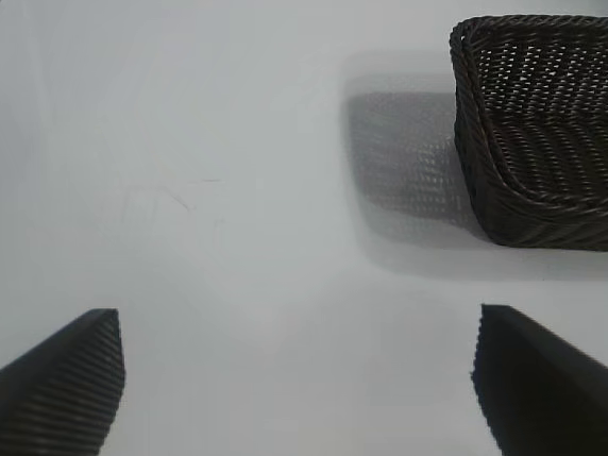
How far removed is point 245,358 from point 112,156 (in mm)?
189

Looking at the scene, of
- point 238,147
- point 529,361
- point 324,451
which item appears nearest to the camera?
point 529,361

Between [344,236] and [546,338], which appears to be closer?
[546,338]

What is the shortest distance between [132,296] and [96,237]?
5.3 centimetres

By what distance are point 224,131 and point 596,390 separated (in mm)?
377

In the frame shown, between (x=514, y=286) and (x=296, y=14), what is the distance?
0.339 meters

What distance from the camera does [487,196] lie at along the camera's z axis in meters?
0.362

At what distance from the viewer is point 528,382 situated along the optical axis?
10.3 cm

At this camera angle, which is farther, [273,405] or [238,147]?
[238,147]

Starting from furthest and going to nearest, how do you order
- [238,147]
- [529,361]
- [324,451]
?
1. [238,147]
2. [324,451]
3. [529,361]

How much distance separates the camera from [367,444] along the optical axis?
29.1 cm

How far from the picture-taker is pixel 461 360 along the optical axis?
32.2cm

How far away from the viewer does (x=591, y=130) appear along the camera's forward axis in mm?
471

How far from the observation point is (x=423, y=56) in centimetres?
51.1

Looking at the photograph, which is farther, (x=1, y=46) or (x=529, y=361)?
(x=1, y=46)

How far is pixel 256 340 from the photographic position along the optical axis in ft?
1.060

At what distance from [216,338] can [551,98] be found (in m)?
0.346

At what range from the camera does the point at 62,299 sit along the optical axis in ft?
1.086

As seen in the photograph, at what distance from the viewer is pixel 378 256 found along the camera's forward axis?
366 mm

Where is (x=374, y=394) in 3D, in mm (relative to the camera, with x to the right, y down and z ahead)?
(39, 93, 308)

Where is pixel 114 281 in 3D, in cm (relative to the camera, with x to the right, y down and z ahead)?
(-11.7, 3.3, 34.0)

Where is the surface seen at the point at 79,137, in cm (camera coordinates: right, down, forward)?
(-16.9, -6.8, 41.5)

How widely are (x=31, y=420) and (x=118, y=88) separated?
1.353 ft
